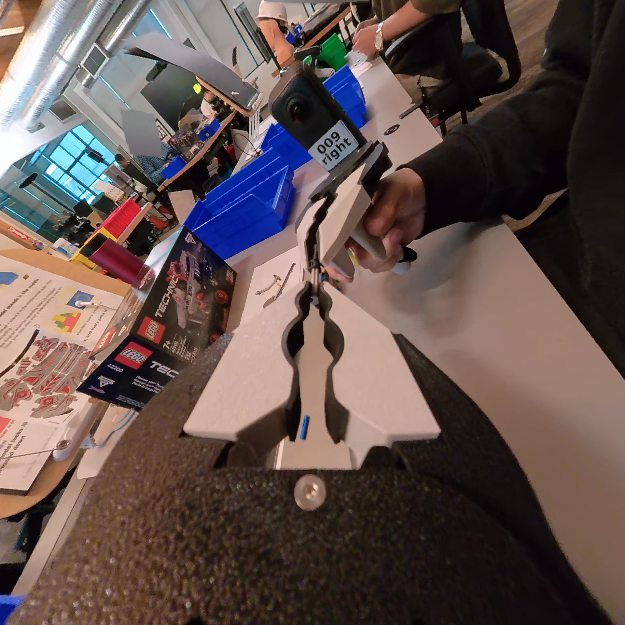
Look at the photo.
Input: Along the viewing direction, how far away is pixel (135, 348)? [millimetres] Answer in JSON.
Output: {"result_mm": 329}
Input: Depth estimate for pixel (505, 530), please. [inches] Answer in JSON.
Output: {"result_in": 1.8}
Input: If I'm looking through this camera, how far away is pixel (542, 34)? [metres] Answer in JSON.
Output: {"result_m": 1.789}
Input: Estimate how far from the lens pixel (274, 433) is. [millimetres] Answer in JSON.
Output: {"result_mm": 70}
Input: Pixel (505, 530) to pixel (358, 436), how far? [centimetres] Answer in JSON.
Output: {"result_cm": 3.2}
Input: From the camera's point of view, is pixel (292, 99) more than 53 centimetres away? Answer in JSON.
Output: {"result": false}
